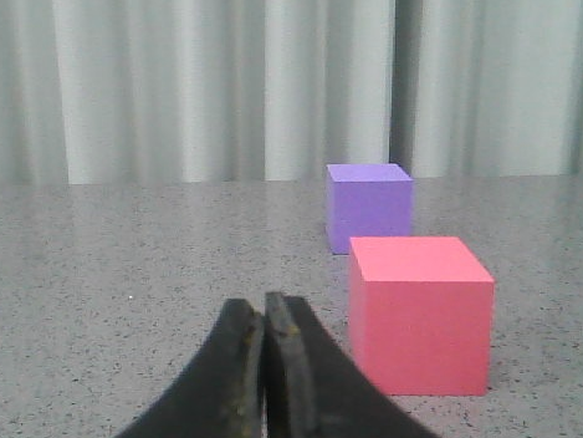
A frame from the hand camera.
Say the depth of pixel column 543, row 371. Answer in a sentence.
The depth is 32.8 cm.
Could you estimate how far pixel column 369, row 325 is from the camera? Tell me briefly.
29.5 cm from the camera.
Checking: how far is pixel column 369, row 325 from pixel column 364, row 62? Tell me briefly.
~46.4 cm
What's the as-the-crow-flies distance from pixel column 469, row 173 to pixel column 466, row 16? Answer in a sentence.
The distance is about 18.8 cm.
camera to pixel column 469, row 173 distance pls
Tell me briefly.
About 76.9 cm from the camera.
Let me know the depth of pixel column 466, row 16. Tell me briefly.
Depth: 70.1 cm.
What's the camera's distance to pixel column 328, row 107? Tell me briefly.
Roughly 72.9 cm from the viewpoint.
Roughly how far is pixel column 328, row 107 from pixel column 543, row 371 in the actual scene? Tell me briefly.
About 46.1 cm apart.
